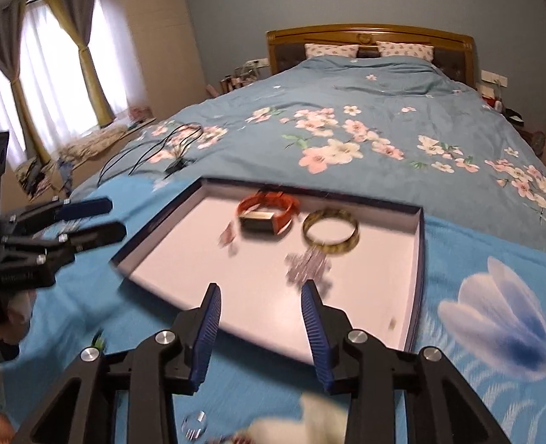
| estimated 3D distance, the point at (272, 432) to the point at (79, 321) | 23.9 centimetres |
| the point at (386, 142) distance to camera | 63.0 centimetres |
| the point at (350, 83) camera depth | 115.3 centimetres |
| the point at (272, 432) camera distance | 13.1 centimetres |
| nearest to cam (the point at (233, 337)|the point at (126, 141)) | The point at (233, 337) |
